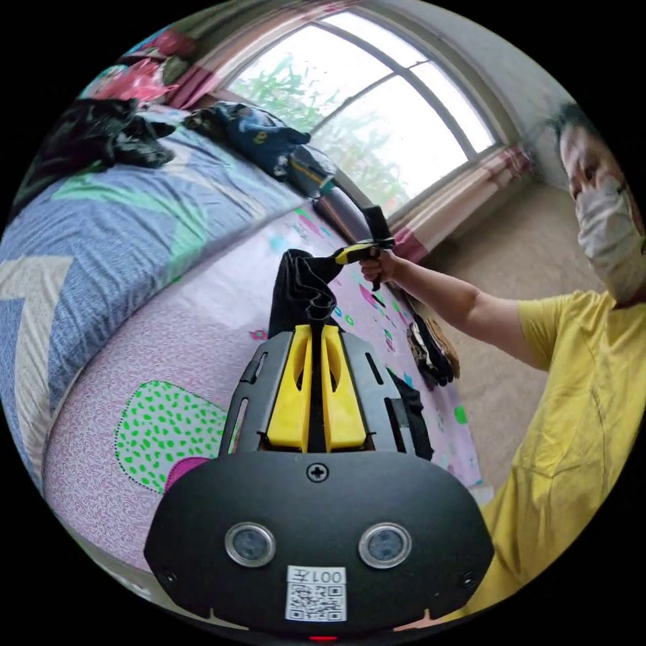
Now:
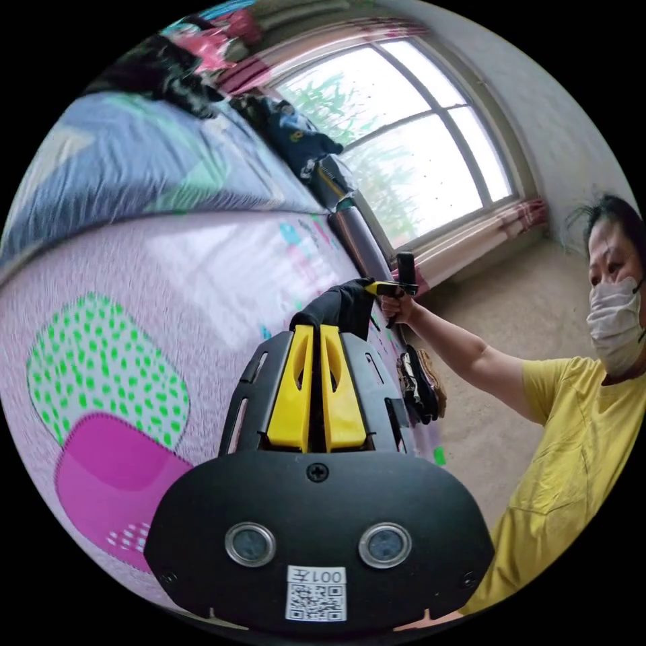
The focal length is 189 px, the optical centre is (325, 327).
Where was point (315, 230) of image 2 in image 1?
[302, 226]
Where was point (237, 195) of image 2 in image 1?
[221, 238]
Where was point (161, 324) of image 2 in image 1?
[203, 380]
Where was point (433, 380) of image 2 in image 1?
[442, 346]
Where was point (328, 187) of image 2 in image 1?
[305, 176]
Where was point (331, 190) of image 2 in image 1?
[309, 179]
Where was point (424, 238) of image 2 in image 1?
[415, 200]
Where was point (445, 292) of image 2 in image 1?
[444, 252]
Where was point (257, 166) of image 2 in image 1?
[230, 190]
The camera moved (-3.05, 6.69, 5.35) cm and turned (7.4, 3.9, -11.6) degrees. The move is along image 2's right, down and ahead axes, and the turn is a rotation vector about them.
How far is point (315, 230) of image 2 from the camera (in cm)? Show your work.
Match in image 1: (302, 226)
Lens distortion: too large to triangulate
Estimated depth ≈ 85.6 cm
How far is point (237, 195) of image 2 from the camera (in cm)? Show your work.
Match in image 1: (221, 238)
Lens distortion: too large to triangulate
Estimated depth ≈ 27.5 cm
